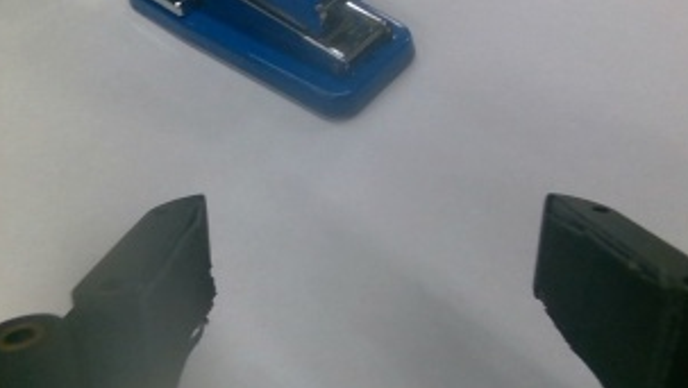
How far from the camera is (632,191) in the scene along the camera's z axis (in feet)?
0.519

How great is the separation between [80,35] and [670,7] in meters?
0.250

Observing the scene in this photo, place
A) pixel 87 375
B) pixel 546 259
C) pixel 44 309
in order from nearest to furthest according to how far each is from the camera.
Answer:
1. pixel 87 375
2. pixel 546 259
3. pixel 44 309

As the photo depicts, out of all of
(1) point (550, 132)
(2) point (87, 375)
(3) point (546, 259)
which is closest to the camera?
(2) point (87, 375)

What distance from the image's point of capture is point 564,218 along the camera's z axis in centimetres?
9.0

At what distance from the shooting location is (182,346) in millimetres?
79

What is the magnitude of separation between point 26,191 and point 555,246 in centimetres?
17.2

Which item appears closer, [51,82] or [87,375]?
[87,375]

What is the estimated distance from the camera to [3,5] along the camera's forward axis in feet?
0.762

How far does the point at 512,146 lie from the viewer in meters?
0.170

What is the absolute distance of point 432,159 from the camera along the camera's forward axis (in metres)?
0.169

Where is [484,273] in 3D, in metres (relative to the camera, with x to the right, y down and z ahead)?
(0.041, 0.023, 0.146)

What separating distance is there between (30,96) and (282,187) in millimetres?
118

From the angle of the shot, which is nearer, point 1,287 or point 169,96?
point 1,287

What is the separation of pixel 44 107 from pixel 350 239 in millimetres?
137

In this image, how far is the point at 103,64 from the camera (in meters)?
0.205

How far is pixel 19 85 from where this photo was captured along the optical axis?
0.660 ft

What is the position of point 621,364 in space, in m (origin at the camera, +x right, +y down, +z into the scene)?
(0.042, 0.026, 0.077)

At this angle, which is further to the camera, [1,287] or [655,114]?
[655,114]

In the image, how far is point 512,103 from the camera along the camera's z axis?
18.0 centimetres

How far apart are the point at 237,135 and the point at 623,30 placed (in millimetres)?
156

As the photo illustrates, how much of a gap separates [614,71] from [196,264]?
0.171 m

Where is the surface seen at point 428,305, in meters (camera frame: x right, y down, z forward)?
(0.024, 0.032, 0.142)
